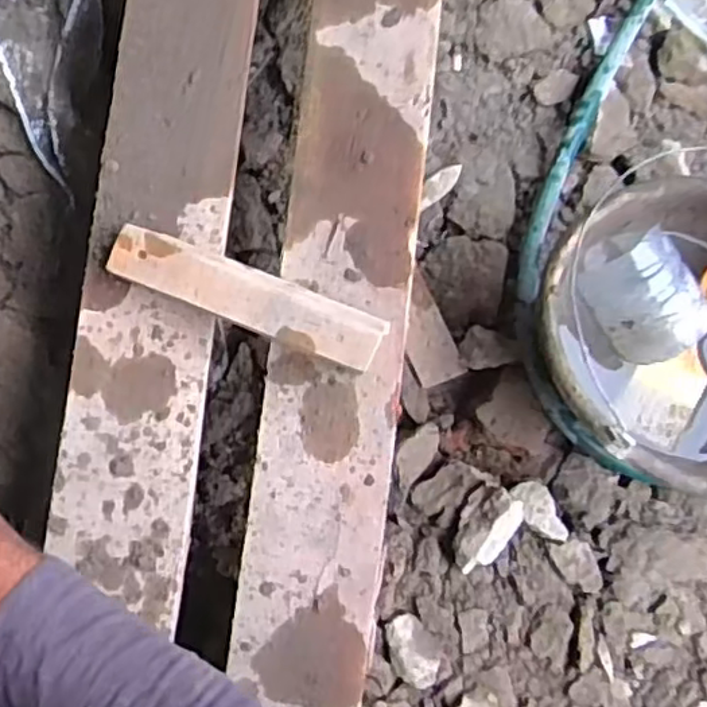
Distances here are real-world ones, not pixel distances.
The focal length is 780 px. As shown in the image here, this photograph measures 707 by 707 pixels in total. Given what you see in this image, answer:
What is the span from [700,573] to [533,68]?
576mm

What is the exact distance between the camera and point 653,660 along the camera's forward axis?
2.597 ft

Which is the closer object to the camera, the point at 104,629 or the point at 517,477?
the point at 104,629

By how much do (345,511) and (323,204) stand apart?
251mm

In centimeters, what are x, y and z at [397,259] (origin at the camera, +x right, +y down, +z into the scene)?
(3.4, -7.7, 63.9)

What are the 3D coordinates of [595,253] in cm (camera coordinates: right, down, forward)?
(22.2, -9.2, 74.1)

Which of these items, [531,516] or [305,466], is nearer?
[305,466]

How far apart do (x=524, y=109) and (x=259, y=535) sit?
581 millimetres

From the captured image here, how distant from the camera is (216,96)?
65.7 cm

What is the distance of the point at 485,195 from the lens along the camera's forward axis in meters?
0.87

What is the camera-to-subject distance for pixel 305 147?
655mm

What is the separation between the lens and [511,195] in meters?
0.89

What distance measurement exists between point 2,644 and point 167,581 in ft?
0.81

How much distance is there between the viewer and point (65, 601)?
395mm

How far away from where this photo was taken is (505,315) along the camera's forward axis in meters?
0.86

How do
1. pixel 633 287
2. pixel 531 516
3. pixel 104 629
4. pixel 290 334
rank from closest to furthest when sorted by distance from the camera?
pixel 104 629 < pixel 290 334 < pixel 633 287 < pixel 531 516

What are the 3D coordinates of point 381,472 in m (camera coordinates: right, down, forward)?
(0.021, 0.095, 0.627)

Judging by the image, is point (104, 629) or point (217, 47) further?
point (217, 47)

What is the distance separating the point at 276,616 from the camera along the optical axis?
625 mm

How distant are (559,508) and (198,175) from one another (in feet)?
1.60

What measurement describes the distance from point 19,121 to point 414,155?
1.402ft

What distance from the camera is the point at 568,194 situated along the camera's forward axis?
0.90m

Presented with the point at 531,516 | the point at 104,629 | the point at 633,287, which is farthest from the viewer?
the point at 531,516
